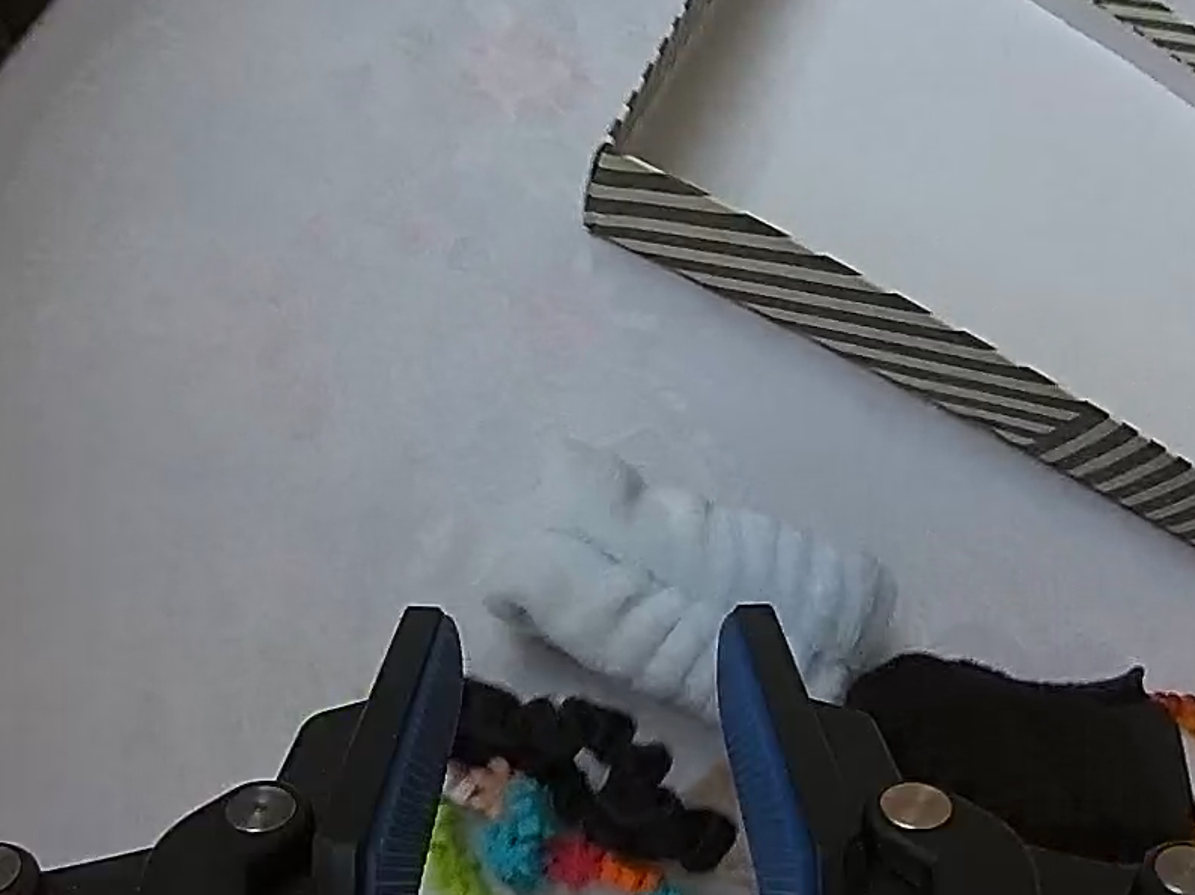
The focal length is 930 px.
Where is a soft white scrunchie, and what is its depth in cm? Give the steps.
Position in the image: (620, 569)
Endpoints: (648, 693), (723, 507)
Apparent size = √((723 - 648)² + (693 - 507)²) = 201 px
True size ≈ 4.2 cm
Depth = focal length · true size / apparent size = 930 · 4.2 / 201 = 19.4 cm
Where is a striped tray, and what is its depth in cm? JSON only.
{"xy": [637, 202], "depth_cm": 23.4}
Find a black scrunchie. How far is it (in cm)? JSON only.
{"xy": [620, 800], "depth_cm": 16.8}
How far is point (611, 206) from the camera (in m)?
0.24
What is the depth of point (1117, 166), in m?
0.32
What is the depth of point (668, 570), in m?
0.19
